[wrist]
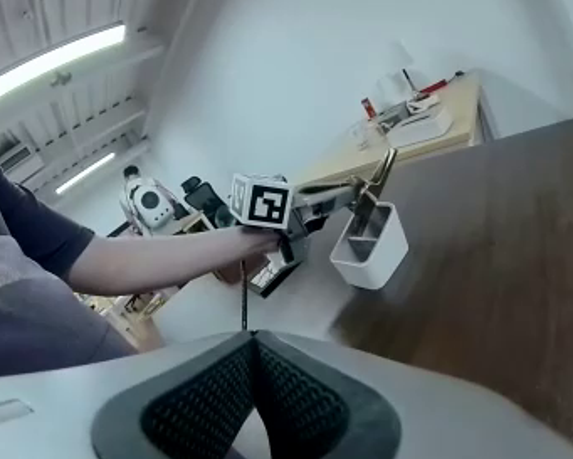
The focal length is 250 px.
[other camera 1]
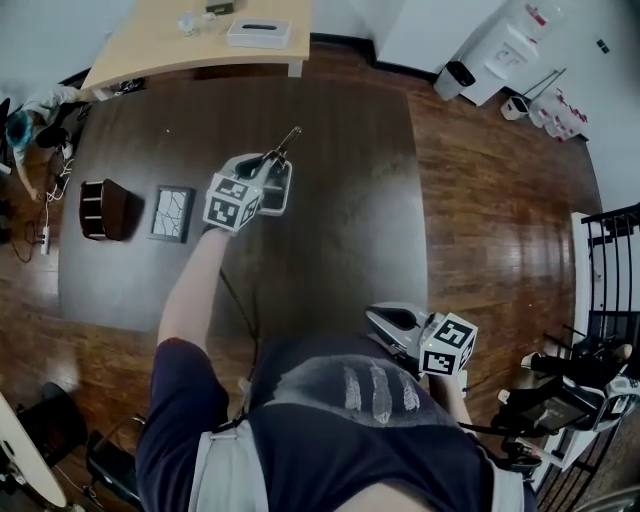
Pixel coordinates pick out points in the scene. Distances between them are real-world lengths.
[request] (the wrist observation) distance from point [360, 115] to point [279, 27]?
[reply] Measured in 3D, the distance from point [360, 115] to point [279, 27] is 3.0 ft.
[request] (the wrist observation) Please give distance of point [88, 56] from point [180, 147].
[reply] Taking depth into account, point [88, 56] and point [180, 147] are 6.3 ft apart.
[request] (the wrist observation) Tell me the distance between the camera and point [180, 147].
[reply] Point [180, 147] sits 11.9 ft from the camera.
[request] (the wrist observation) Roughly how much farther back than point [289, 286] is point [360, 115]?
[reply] Seen from the camera, point [360, 115] lies further off than point [289, 286] by about 4.1 ft.
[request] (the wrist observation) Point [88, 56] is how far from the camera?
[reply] The camera is separated from point [88, 56] by 5.9 ft.
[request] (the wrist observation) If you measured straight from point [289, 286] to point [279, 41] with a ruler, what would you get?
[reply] Measured in 3D, the distance from point [289, 286] to point [279, 41] is 6.5 ft.
